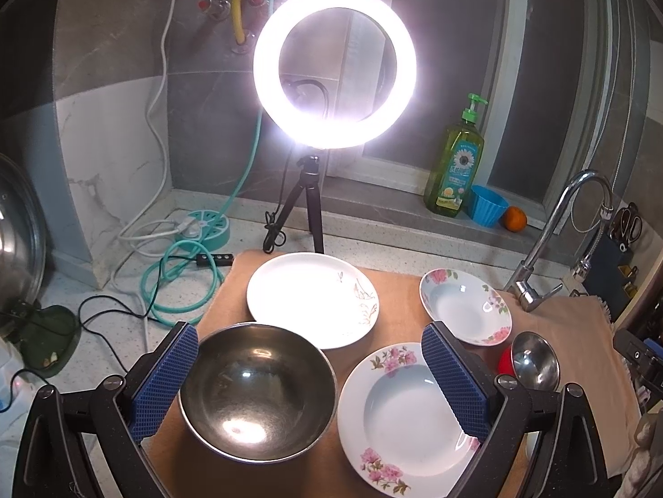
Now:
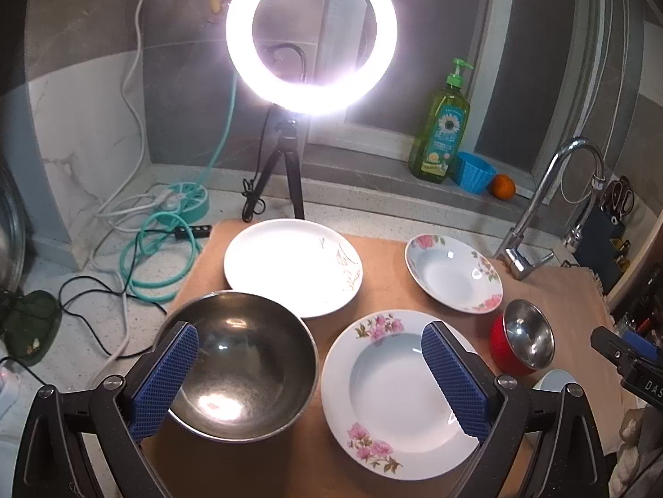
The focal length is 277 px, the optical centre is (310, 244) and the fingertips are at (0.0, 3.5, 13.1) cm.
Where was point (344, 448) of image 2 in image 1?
[357, 471]
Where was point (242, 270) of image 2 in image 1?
[264, 302]
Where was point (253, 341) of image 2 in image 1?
[275, 370]
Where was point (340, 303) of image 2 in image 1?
[357, 336]
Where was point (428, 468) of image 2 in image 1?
[435, 489]
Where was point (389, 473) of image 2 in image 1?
[398, 495]
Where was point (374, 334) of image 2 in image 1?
[388, 366]
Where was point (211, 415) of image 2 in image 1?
[233, 438]
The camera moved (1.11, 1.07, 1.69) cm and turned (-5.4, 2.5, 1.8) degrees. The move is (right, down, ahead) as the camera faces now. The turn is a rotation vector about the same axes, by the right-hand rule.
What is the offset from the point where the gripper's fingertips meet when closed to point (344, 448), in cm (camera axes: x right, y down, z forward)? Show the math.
Same point in image 1: (357, 471)
Lens distortion: too large to triangulate
Depth ≈ 19.2 cm
Right of the camera ≈ 3.0 cm
Down from the camera ≈ 17.8 cm
Offset = (right, down, depth) − fingertips = (3.0, 17.8, 19.2) − (0.0, 3.5, 13.1) = (3.0, 14.3, 6.1) cm
Between the fingers? no
